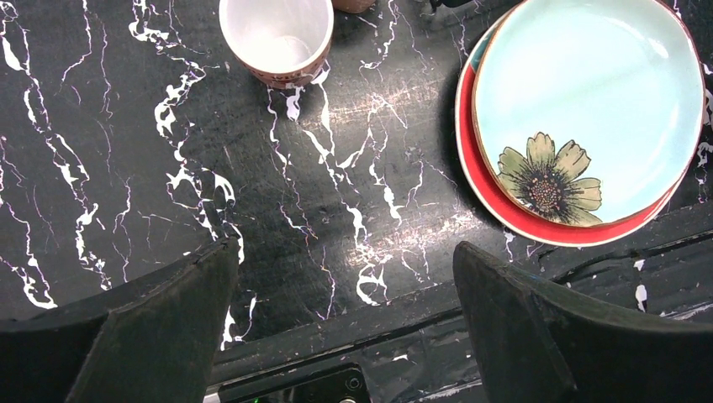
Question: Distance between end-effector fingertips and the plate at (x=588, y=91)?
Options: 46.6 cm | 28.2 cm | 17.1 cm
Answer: 28.2 cm

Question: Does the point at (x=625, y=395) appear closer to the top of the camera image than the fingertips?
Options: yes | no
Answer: no

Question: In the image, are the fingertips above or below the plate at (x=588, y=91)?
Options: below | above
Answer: below

